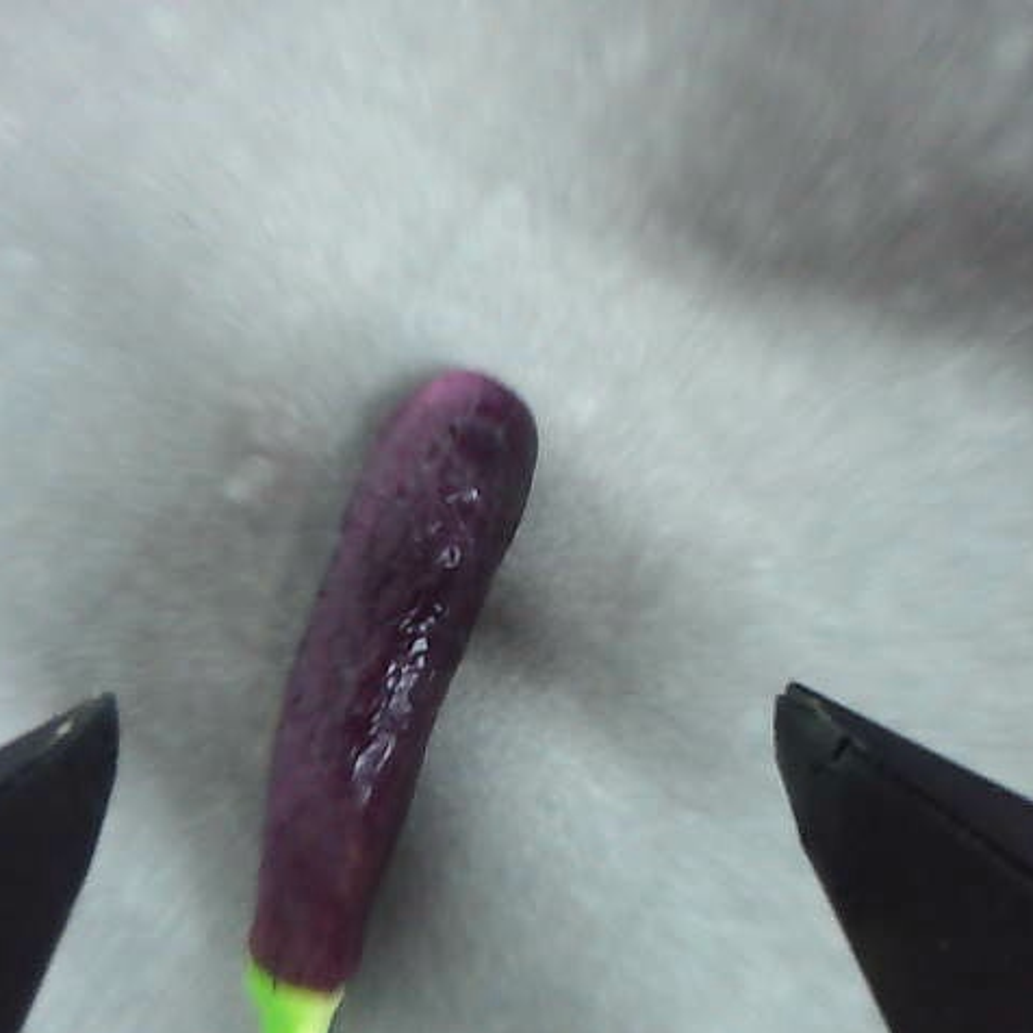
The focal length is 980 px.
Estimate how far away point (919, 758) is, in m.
0.108
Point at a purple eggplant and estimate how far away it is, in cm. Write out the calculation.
Pixel: (439, 498)
Opposite edges: (264, 978), (483, 377)
Size in the image = sqrt((483 - 264)**2 + (978 - 377)**2) = 640 px
Real size ~ 14.8 cm
Depth = focal length * real size / size in the image = 980 * 14.8 / 640 = 22.7 cm
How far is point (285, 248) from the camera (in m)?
0.298
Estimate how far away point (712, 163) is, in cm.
27.6
